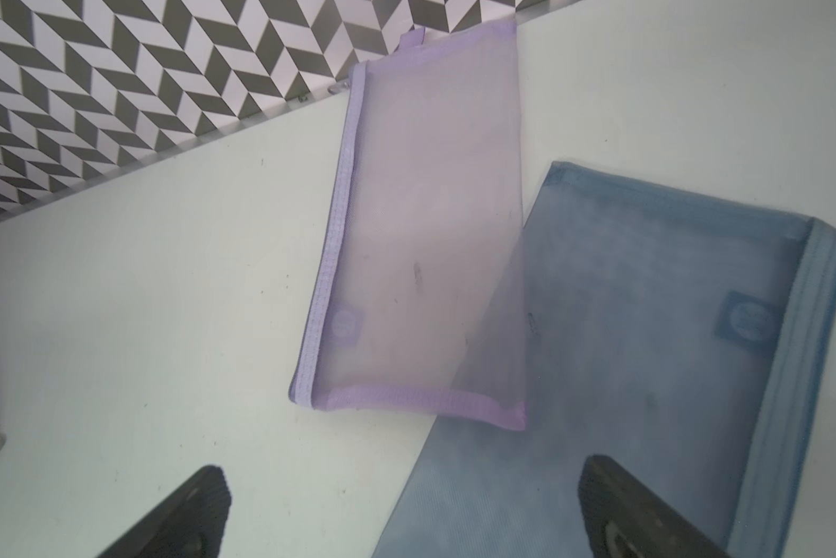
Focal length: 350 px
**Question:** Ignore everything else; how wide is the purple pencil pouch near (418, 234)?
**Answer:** 11.9 cm

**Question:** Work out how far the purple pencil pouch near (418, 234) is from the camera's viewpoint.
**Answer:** I'd say 20.6 cm.

